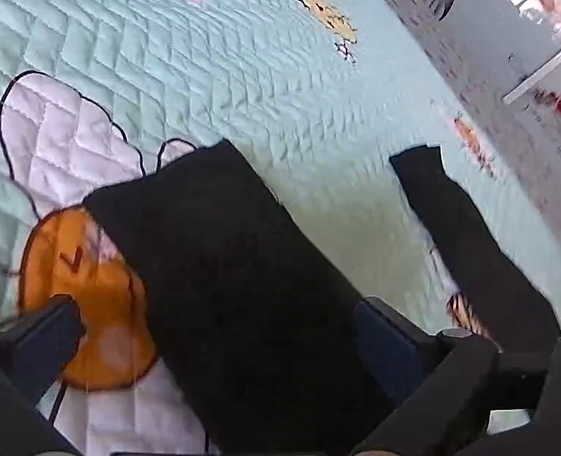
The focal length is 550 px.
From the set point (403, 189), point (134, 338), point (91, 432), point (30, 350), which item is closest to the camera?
point (30, 350)

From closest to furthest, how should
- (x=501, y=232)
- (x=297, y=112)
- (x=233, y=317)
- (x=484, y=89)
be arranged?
1. (x=233, y=317)
2. (x=297, y=112)
3. (x=501, y=232)
4. (x=484, y=89)

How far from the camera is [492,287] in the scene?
0.446 m

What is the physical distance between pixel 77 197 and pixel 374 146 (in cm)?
30.9

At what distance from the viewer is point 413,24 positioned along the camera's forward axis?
1.057 metres

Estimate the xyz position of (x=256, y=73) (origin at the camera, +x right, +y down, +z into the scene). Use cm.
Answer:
(-1.5, -10.4, 36.1)

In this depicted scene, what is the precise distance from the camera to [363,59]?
0.577m

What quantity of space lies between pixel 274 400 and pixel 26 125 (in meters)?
0.136

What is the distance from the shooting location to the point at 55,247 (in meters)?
0.169

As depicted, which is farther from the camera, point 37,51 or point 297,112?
point 297,112

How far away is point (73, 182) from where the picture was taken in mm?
189

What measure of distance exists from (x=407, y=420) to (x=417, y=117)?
57.0 cm

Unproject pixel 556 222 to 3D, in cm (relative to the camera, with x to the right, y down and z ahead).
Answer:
(57.6, 0.0, 104.3)

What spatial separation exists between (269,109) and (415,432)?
0.297 m

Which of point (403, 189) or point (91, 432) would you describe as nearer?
point (91, 432)

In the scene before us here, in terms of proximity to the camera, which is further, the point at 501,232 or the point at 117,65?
the point at 501,232

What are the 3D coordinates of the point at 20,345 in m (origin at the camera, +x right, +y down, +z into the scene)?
(-0.054, 0.026, 0.105)

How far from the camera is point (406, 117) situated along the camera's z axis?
0.575 meters

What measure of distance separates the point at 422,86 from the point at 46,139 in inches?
24.53

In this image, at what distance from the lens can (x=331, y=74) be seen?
46.5 centimetres

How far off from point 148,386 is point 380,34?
661 millimetres

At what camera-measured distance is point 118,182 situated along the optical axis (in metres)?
0.206

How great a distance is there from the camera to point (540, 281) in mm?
639
